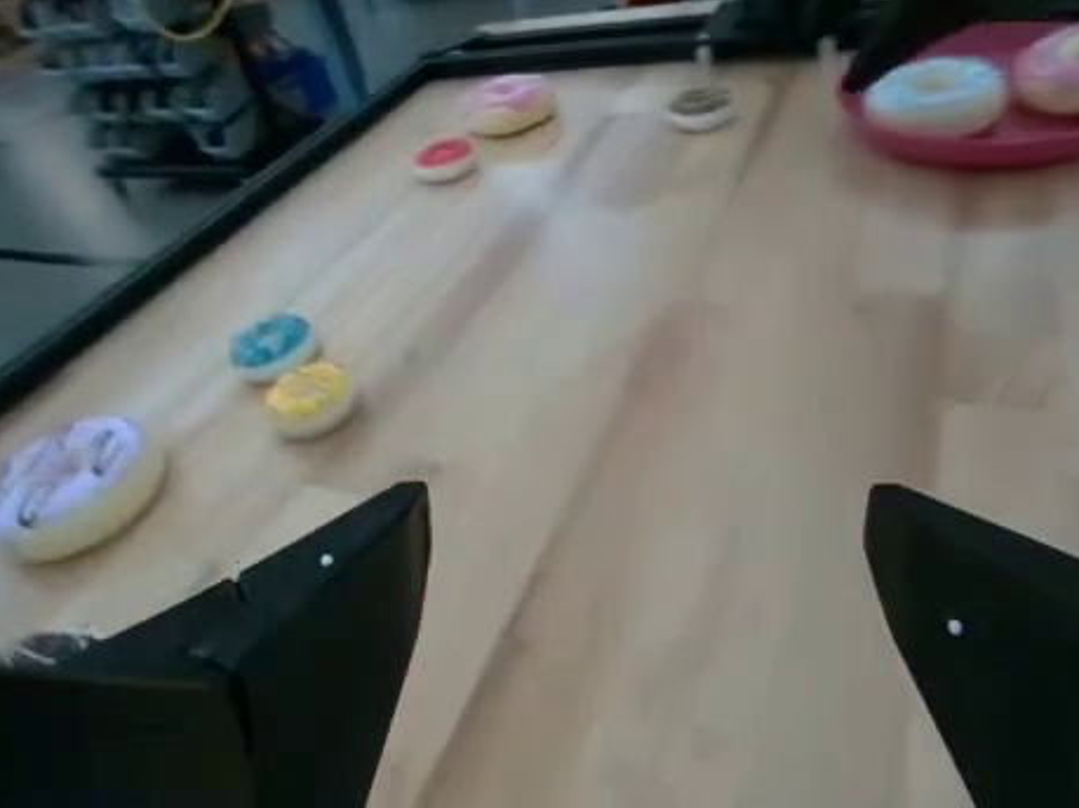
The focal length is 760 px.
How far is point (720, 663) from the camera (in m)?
0.25
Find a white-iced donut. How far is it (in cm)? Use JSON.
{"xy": [74, 489], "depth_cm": 34.8}
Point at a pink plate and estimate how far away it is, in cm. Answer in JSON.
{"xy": [1035, 139], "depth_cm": 41.9}
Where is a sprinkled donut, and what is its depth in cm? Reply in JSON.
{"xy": [513, 102], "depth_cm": 63.1}
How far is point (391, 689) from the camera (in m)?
0.09
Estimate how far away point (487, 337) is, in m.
0.42
